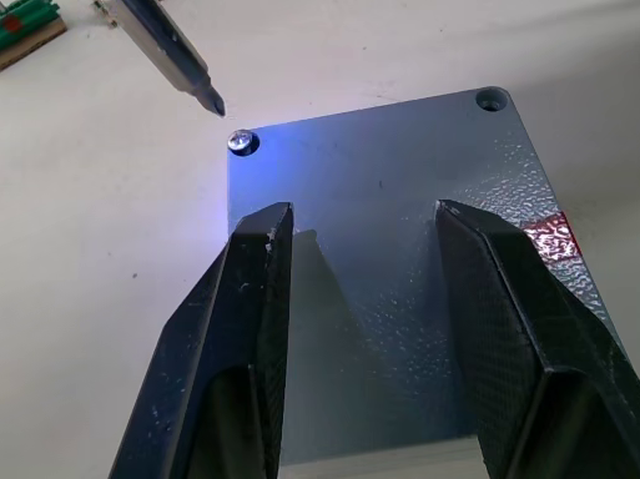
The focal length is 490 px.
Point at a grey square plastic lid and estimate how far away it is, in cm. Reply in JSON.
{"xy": [373, 382], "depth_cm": 8.9}
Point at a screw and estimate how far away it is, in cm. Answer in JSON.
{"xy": [243, 142], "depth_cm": 12.2}
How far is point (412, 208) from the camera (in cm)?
10.6
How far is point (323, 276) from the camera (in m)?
0.101
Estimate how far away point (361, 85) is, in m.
0.202
